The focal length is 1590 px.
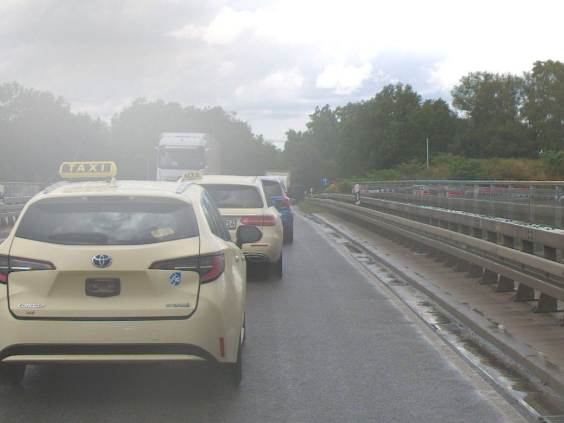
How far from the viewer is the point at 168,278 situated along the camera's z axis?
32.7 feet

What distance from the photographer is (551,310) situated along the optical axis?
15719 mm

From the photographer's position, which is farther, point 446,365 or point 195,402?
point 446,365

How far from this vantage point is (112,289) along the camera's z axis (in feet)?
32.9

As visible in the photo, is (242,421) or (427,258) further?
(427,258)

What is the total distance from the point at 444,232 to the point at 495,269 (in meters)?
2.59

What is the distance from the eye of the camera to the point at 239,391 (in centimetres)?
1014

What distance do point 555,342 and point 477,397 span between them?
117 inches

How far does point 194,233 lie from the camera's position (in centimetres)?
1006

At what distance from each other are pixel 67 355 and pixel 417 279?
1288 cm

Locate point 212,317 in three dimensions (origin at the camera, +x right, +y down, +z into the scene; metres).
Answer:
(-0.44, 0.66, 9.99)

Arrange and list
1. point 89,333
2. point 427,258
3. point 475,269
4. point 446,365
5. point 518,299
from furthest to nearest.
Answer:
point 427,258 > point 475,269 > point 518,299 > point 446,365 > point 89,333

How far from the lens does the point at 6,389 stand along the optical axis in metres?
10.4

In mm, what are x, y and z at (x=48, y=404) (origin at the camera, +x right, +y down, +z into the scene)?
(-1494, 1225, 10156)

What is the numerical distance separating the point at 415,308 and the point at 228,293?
25.3ft

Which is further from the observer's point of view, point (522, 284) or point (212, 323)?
point (522, 284)

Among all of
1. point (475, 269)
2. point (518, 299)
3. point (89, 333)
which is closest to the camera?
point (89, 333)

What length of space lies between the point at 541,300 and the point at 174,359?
7.83m

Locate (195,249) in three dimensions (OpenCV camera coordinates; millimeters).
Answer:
(-550, 243, 10121)

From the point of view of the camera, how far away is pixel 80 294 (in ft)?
32.9

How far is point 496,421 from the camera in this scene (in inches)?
384

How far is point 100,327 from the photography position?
9958 millimetres

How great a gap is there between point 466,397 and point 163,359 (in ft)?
6.97
